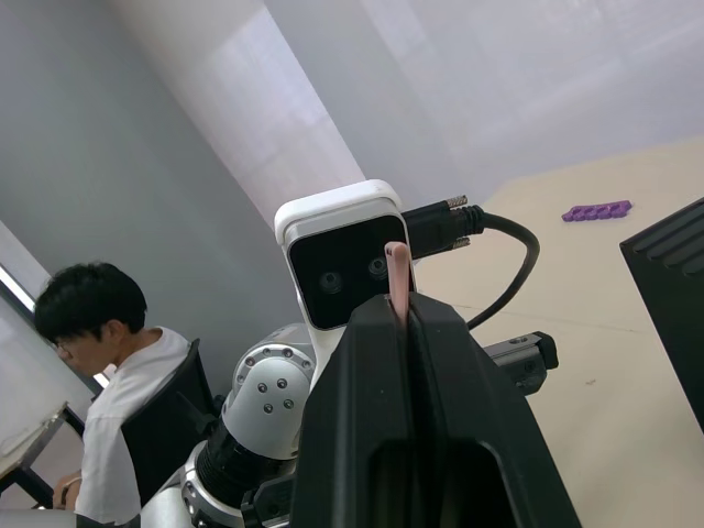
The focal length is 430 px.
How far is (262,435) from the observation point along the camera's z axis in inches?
9.13

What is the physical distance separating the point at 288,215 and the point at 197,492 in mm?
191

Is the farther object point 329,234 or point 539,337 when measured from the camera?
point 539,337

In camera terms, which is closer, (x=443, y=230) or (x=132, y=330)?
(x=443, y=230)

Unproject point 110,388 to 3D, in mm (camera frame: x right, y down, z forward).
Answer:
(-595, 314, 1060)

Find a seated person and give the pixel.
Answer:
[99, 363]

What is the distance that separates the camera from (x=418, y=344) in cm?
7.3

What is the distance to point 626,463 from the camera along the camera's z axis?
292 millimetres

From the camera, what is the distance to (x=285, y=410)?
0.229 meters

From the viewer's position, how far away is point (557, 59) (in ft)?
2.665

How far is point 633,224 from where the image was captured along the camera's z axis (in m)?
0.500

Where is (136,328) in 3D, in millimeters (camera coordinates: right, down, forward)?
(-564, 175, 1132)

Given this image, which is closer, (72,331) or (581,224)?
(581,224)

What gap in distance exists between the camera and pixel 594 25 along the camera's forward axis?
29.07 inches

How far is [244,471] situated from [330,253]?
16.1 centimetres

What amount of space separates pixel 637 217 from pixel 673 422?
0.293 meters

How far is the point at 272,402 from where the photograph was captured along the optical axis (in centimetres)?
22.9

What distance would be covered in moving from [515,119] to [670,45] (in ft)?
1.010
